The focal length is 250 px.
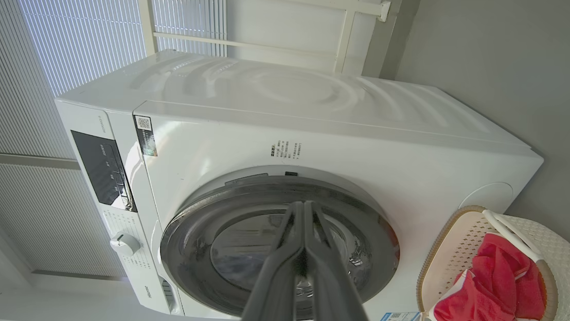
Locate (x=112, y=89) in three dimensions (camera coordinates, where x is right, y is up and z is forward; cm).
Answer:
(-31.5, 13.0, 49.1)

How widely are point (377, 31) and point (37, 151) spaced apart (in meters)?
2.064

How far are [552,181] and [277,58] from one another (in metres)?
1.152

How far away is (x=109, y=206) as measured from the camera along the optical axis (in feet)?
1.668

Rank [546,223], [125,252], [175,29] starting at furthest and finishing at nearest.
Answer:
[175,29], [125,252], [546,223]

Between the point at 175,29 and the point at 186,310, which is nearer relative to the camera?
the point at 186,310

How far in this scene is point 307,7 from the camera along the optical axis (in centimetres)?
122.5

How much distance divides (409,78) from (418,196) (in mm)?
726

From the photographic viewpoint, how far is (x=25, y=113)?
1.469 m

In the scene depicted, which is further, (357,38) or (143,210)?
(357,38)

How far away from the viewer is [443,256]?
52.0 cm

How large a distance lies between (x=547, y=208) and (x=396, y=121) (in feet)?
1.034

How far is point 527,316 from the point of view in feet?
1.159

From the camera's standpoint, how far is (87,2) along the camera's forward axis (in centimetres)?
123.7

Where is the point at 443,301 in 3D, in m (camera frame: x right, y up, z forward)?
(0.301, -0.267, 0.439)

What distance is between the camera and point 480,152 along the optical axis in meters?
0.421

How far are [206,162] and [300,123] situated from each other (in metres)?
0.172

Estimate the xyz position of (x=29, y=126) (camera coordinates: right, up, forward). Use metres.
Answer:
(-1.482, 0.199, 1.508)

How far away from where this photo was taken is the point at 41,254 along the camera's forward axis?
199.9cm

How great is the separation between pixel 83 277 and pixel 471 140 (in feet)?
9.258

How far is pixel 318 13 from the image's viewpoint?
1.234 m

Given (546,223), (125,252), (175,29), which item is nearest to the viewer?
(546,223)

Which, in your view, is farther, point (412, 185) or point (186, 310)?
point (186, 310)
